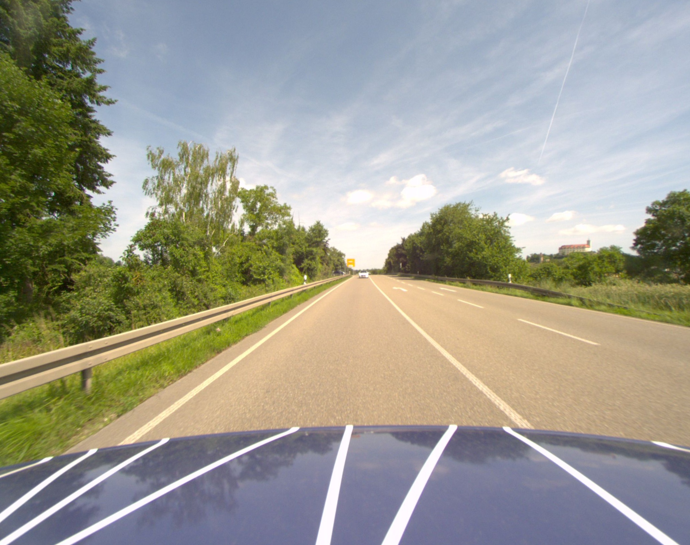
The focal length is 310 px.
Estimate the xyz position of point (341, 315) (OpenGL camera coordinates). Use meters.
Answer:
(-0.14, -1.59, -11.45)

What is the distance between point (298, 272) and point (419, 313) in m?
29.7

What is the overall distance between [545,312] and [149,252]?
1577cm

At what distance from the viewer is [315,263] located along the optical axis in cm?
4242

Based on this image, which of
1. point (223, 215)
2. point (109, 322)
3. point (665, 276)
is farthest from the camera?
point (665, 276)

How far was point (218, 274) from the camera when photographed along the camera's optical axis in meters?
15.4

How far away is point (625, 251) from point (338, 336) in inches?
1495

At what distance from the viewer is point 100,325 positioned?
9952 millimetres

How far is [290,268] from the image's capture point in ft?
112

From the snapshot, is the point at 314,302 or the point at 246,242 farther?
the point at 246,242

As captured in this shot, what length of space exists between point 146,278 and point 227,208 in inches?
454

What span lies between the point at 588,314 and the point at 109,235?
727 inches

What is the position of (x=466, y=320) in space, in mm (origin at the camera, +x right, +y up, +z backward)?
(3822, -1496, -9548)

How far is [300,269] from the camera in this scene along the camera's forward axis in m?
46.6

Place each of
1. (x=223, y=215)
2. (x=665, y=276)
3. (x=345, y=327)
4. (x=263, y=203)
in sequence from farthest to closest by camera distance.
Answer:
1. (x=665, y=276)
2. (x=263, y=203)
3. (x=223, y=215)
4. (x=345, y=327)

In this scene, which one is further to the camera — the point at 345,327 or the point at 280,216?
the point at 280,216

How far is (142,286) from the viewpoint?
37.5 ft

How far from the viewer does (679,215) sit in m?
27.8

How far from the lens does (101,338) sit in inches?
395

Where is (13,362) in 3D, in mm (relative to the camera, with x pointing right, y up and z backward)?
(-9697, -2625, -9135)

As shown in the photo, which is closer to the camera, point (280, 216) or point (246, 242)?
point (246, 242)

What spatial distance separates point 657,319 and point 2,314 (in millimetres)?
20233

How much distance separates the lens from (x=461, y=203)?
46.2 metres
